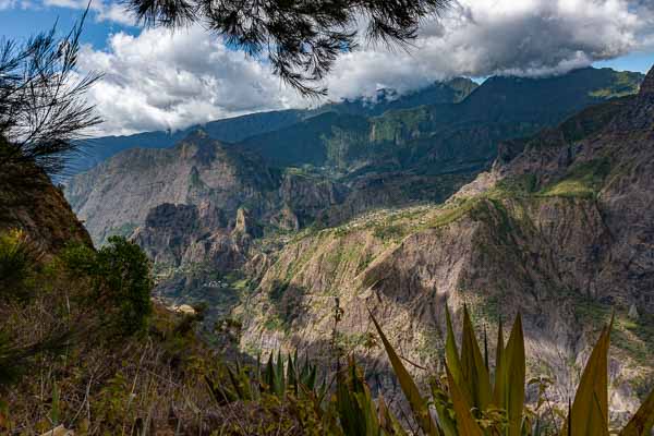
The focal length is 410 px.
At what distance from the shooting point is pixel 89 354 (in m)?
4.30

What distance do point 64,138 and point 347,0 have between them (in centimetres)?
383

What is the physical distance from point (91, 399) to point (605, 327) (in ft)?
10.5

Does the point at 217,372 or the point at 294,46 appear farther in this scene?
the point at 294,46

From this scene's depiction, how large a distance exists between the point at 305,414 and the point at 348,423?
280 mm

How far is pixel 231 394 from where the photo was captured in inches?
137

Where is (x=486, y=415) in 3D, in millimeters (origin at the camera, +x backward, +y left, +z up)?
(-1671, -656, -813)

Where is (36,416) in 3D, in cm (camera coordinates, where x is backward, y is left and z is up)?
(-274, 196, -134)

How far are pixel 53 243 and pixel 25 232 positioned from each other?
22.7 feet

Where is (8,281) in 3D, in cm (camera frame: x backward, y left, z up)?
(-389, 305, -61)

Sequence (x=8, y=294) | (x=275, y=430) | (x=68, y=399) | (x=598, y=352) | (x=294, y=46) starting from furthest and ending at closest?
(x=294, y=46) → (x=8, y=294) → (x=68, y=399) → (x=275, y=430) → (x=598, y=352)

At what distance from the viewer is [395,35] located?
216 inches

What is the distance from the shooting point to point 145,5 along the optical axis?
5.36 meters

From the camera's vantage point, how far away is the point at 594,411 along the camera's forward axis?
1.49 m

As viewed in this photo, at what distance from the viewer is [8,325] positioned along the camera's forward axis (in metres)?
4.83

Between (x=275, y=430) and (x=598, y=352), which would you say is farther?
(x=275, y=430)

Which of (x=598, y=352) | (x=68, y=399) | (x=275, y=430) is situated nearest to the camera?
(x=598, y=352)

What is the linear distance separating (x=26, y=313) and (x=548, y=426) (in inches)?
268

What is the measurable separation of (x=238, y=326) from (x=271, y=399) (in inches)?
80.7

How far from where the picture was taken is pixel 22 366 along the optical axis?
3.19 m

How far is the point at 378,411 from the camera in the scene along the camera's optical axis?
2.78m

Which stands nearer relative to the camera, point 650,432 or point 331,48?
point 650,432

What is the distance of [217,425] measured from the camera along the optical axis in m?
2.58
